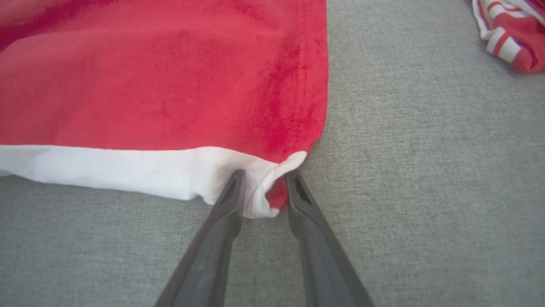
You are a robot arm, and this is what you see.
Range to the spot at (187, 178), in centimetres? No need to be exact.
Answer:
11 centimetres
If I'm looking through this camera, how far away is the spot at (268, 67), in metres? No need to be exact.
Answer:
0.13 metres
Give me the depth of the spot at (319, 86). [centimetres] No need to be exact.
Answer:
13 centimetres
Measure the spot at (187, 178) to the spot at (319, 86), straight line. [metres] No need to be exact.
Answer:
0.10 metres
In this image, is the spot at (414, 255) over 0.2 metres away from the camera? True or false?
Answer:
false
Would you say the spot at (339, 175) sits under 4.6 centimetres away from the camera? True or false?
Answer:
false
